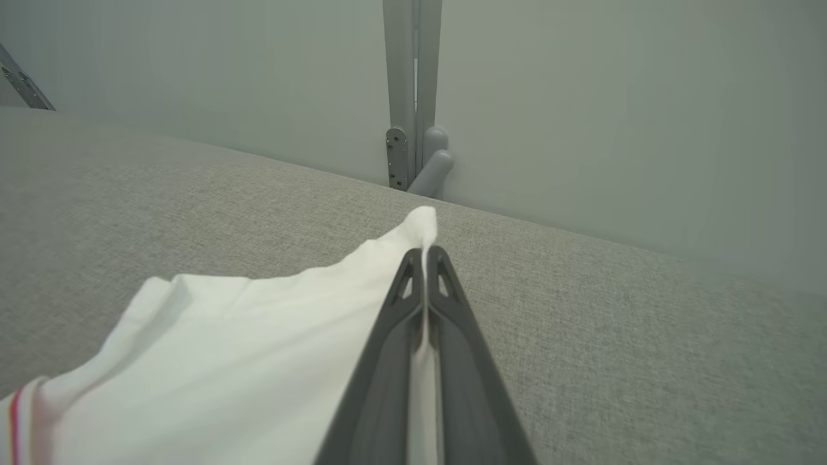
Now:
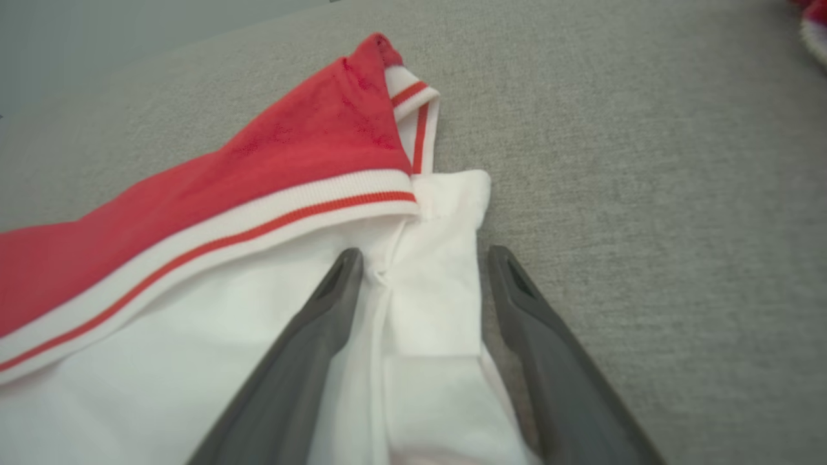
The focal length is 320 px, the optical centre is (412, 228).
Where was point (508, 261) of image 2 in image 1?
on the gripper
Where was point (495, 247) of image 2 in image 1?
moved
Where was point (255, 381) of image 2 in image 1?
on the gripper
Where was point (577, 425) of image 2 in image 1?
on the gripper
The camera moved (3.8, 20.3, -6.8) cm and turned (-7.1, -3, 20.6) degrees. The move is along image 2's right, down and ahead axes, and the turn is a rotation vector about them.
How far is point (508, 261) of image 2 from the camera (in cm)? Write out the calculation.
Match in image 1: it moves with the camera, so can't triangulate
Depth ≈ 9.2 cm
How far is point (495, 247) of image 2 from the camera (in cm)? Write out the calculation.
Match in image 1: it moved, so can't triangulate
Depth ≈ 9.6 cm
